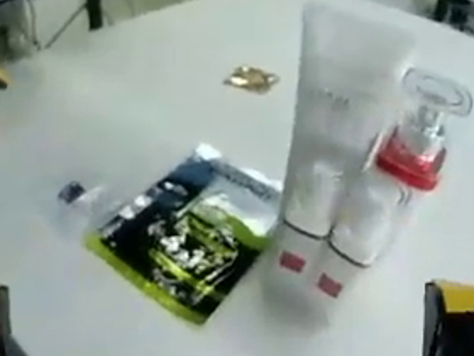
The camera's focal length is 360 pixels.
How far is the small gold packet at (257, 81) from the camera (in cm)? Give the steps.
True size ≈ 6.4 cm
Endpoints: (231, 73), (273, 86)
Apparent size = √((273 - 231)² + (86 - 73)²) = 44 px
Distance from the camera = focal length · true size / apparent size = 360 · 6.4 / 44 = 52.4 cm
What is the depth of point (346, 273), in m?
0.178
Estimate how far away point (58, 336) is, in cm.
19.9
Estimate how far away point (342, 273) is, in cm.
17.9
